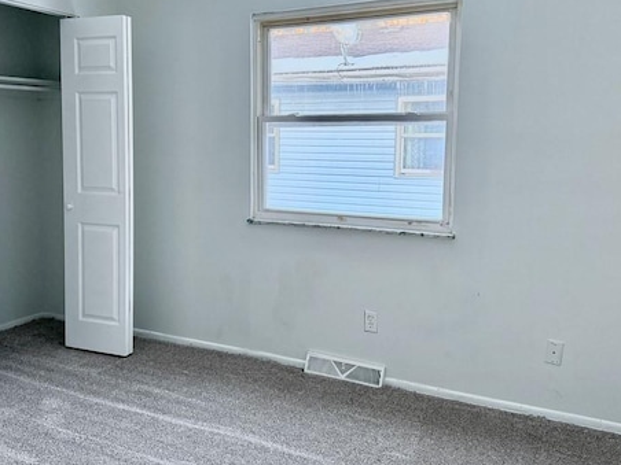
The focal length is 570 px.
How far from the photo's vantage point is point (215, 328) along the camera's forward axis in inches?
142

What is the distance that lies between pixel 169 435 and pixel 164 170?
169cm

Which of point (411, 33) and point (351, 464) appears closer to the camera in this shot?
point (351, 464)

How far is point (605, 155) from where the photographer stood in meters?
2.60

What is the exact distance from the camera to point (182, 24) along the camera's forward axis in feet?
11.2

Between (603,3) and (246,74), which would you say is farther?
(246,74)

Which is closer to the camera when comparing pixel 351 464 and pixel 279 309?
pixel 351 464

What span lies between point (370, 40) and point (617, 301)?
1756 millimetres

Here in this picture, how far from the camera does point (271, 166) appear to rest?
3.38 meters

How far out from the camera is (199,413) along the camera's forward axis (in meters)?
2.79

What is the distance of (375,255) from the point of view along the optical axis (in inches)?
123

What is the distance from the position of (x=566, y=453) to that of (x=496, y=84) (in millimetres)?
1683

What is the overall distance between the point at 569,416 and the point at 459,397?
0.51 metres

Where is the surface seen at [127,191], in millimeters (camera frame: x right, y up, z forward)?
(-1096, 247, 3341)

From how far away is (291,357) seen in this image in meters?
3.42

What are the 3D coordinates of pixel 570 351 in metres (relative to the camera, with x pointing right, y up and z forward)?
(1.22, -0.56, 2.78)

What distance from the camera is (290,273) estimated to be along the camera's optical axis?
3.35 meters

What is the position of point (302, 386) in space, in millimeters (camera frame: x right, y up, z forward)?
(-44, -833, 3137)

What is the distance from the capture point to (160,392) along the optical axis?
2995 mm

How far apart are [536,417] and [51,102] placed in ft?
12.0

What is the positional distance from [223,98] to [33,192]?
5.76 feet
